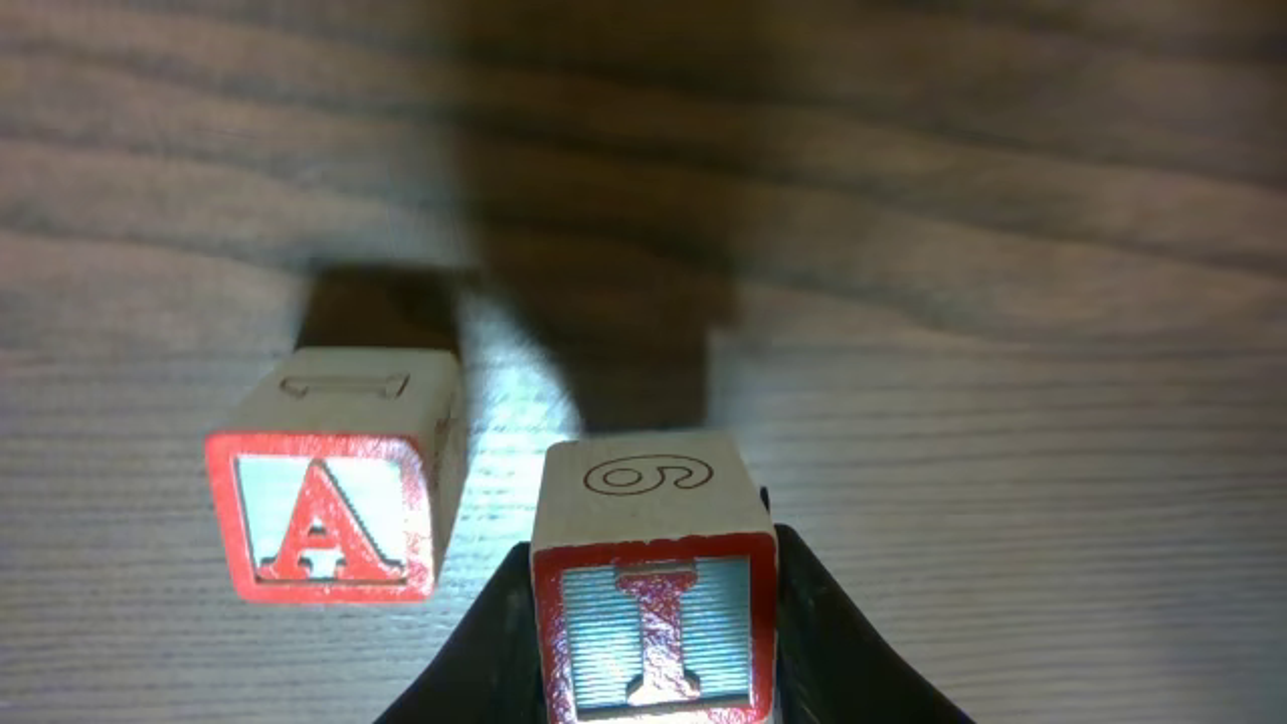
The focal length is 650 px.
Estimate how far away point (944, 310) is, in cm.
12.2
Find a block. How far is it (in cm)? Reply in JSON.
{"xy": [654, 539], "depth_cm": 7.9}
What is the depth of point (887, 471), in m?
0.134
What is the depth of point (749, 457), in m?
0.131
